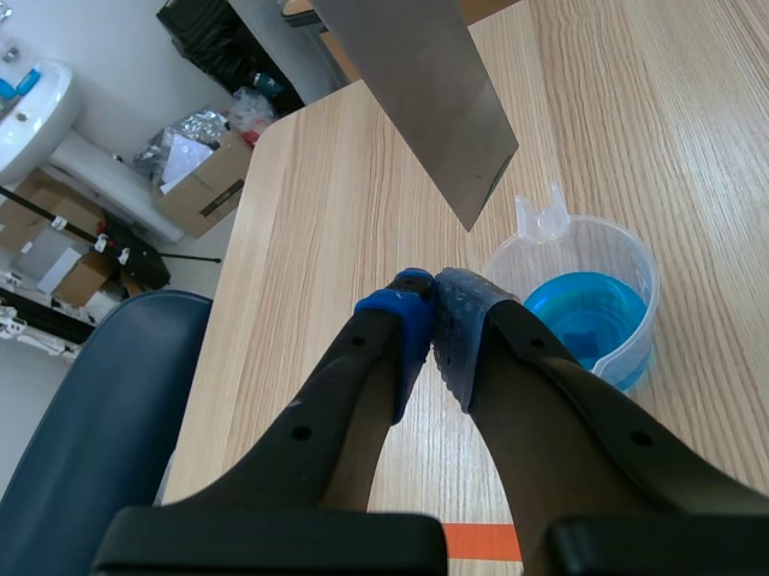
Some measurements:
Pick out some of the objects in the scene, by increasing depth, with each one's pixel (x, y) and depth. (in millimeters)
1. clear plastic measuring cup: [590, 280]; 292 mm
2. dark blue chair: [103, 445]; 494 mm
3. white pedestal sink: [36, 131]; 1671 mm
4. cardboard box: [19, 226]; 1876 mm
5. cardboard box: [75, 277]; 1910 mm
6. clear plastic bag: [251, 113]; 2039 mm
7. clear plastic bag: [206, 126]; 2045 mm
8. cardboard box: [212, 191]; 2056 mm

